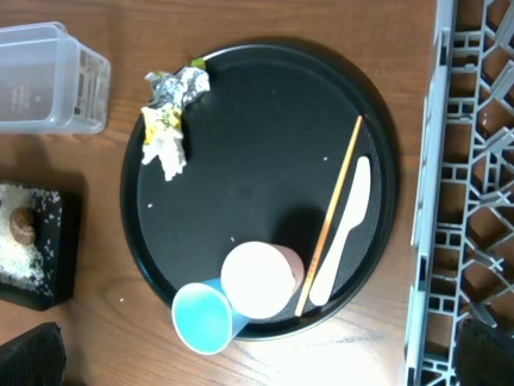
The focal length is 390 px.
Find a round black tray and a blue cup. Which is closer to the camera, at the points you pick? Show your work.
Round black tray: at (267, 125), depth ≈ 47.7 cm
Blue cup: at (208, 323), depth ≈ 42.5 cm
Depths: 42.5 < 47.7
Closer to the camera: blue cup
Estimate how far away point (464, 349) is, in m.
0.087
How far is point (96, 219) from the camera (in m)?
0.577
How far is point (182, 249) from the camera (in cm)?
51.8
